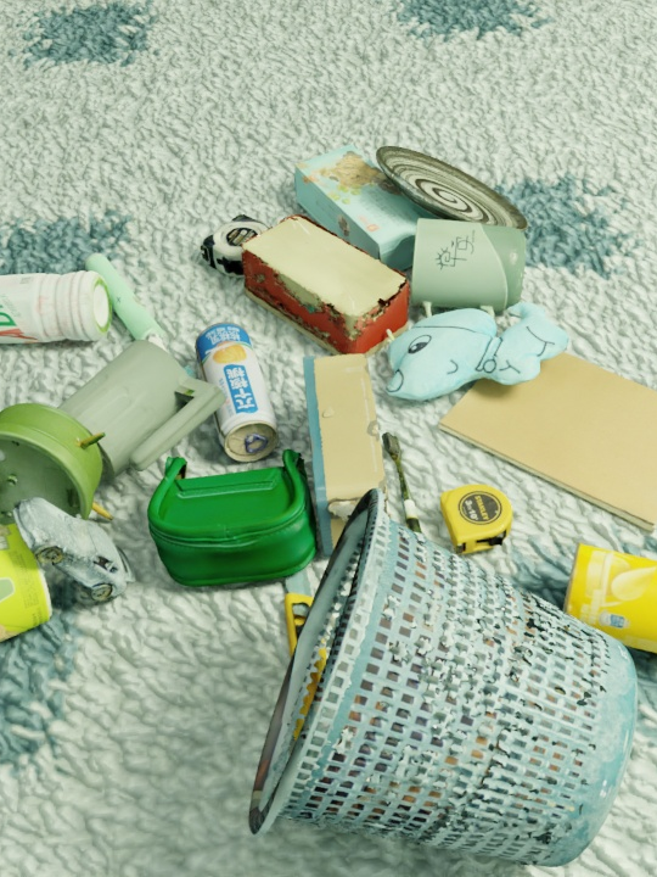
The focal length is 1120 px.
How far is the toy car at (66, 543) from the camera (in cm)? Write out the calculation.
Edges: (14, 508), (126, 585)
Physical size: about 10.5 cm
Apparent size = sqrt((126 - 14)^2 + (585 - 508)^2) = 136 px
Distance = focal length * physical size / apparent size = 1120 * 10.5 / 136 = 86.5 cm
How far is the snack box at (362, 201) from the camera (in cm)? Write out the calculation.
Edges: (296, 165), (413, 258)
Physical size: about 15.9 cm
Apparent size = sqrt((413 - 296)^2 + (258 - 165)^2) = 149 px
Distance = focal length * physical size / apparent size = 1120 * 15.9 / 149 = 119.5 cm
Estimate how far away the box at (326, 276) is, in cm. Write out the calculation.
Edges: (246, 240), (399, 330)
Physical size: about 17.3 cm
Apparent size = sqrt((399 - 246)^2 + (330 - 240)^2) = 178 px
Distance = focal length * physical size / apparent size = 1120 * 17.3 / 178 = 108.9 cm
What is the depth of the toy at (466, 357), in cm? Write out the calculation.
Edges: (388, 366), (566, 333)
Physical size: about 16.7 cm
Apparent size = sqrt((566 - 388)^2 + (366 - 333)^2) = 181 px
Distance = focal length * physical size / apparent size = 1120 * 16.7 / 181 = 103.3 cm
